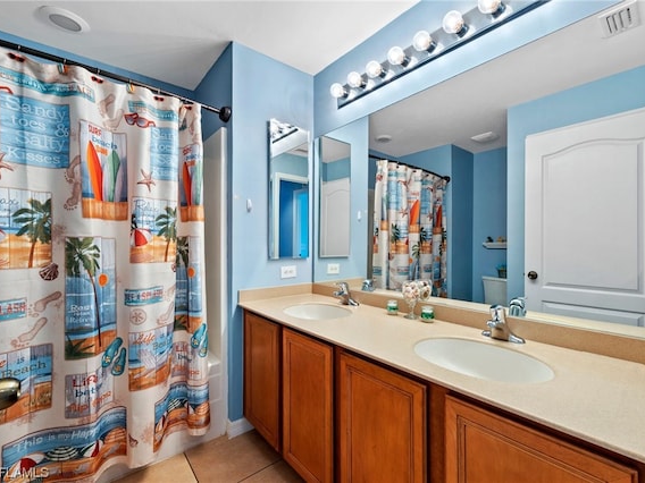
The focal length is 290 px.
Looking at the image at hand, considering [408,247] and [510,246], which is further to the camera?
[408,247]

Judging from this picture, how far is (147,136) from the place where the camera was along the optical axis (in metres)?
1.62

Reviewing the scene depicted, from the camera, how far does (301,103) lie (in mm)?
2255

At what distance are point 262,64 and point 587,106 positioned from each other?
6.11 ft

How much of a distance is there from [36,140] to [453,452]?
204 cm

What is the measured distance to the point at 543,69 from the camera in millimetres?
1120

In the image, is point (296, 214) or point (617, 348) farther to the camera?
point (296, 214)

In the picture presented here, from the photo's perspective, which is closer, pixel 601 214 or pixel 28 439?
pixel 601 214

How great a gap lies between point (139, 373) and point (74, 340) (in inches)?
13.1

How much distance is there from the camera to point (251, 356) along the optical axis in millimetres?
1861

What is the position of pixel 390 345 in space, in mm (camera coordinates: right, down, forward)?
(265, 402, 1120)

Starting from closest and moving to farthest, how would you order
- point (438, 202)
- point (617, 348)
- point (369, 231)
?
1. point (617, 348)
2. point (438, 202)
3. point (369, 231)

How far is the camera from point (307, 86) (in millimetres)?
2288

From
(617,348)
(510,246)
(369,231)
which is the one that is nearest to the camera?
(617,348)

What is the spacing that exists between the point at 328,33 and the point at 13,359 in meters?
2.29

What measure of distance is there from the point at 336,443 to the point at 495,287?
97cm

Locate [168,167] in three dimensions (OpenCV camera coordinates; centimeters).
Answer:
(-86, -42, 170)

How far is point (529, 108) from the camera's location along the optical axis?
114 cm

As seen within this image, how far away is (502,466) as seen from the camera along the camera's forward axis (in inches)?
28.1

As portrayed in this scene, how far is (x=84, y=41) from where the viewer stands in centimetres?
193

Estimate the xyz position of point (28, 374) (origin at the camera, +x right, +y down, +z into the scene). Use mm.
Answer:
(-1272, 581, 1344)

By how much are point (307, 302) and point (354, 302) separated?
1.06 feet

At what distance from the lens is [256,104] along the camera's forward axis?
2.01 m
